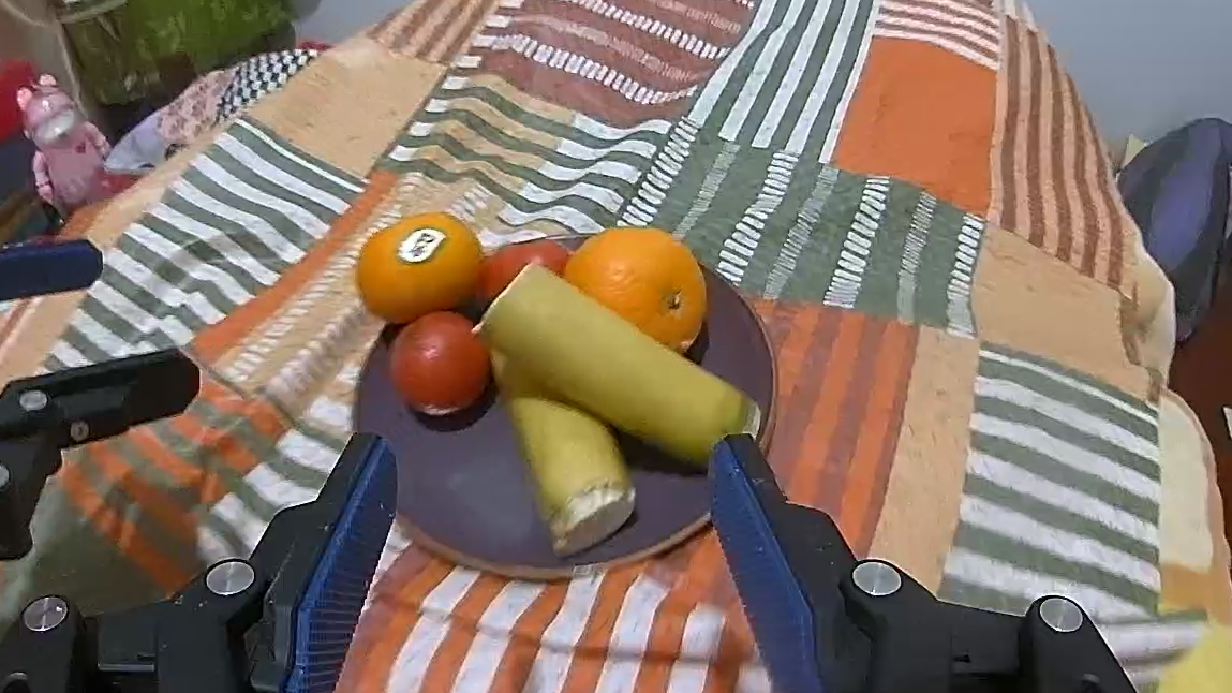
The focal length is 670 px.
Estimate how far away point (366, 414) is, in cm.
30.1
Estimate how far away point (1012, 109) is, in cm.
41.6
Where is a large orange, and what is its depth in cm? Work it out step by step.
Location: (635, 271)
Edge pixels: (589, 239), (704, 313)
Span in the image = √((704 - 589)² + (313 - 239)²) = 137 px
Actual span ≈ 6.1 cm
Depth = focal length · actual span / span in the image = 670 · 6.1 / 137 = 29.8 cm
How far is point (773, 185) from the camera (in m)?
0.400
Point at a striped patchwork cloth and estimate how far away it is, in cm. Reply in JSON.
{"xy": [867, 141], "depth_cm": 41.1}
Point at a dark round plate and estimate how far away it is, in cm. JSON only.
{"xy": [469, 504], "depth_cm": 26.6}
